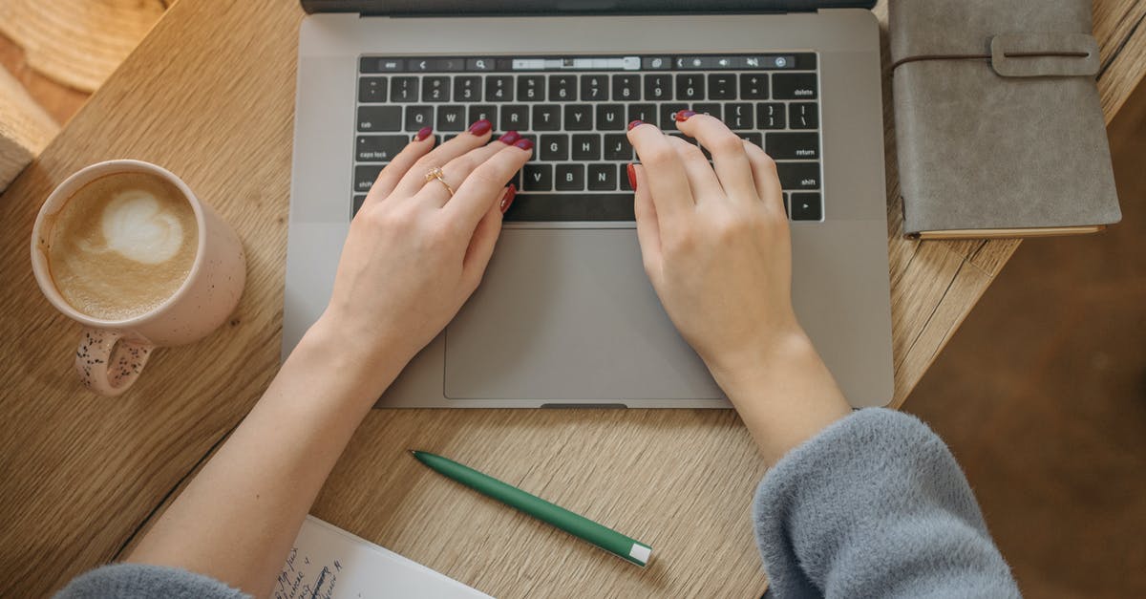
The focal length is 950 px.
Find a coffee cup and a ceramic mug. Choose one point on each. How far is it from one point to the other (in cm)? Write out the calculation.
Coffee cup: pixel (133, 266), depth ≈ 49.6 cm
Ceramic mug: pixel (172, 315), depth ≈ 48.3 cm
Difference across the image ≈ 3.7 cm
Depth difference = 49.6 - 48.3 = 1.3 cm
Distance = √(difference across the image² + depth difference²) = √(3.7² + 1.3²) = 3.9 cm
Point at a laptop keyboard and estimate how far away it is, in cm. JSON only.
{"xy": [591, 118], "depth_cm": 54.9}
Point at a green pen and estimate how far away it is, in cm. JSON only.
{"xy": [541, 509], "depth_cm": 51.4}
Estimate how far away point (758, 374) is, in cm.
50.9
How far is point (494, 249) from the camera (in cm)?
53.9
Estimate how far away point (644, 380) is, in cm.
52.5
